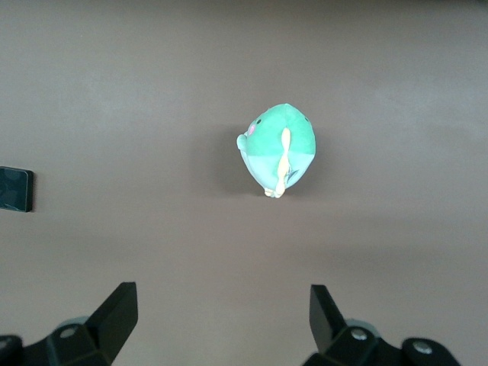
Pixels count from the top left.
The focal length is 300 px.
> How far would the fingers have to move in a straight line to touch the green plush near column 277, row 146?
0.271 metres
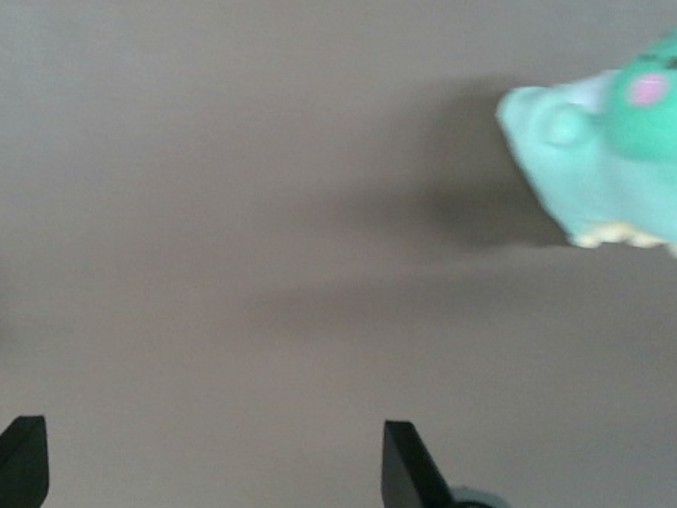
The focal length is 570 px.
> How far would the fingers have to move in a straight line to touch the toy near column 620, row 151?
0.277 metres
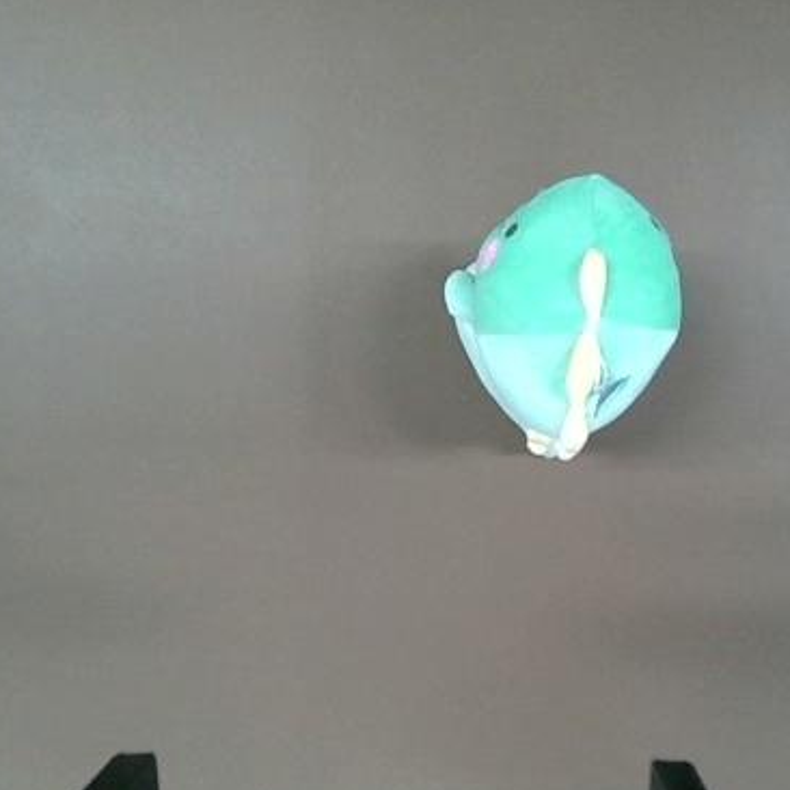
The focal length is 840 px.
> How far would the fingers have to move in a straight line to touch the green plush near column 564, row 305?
0.263 metres
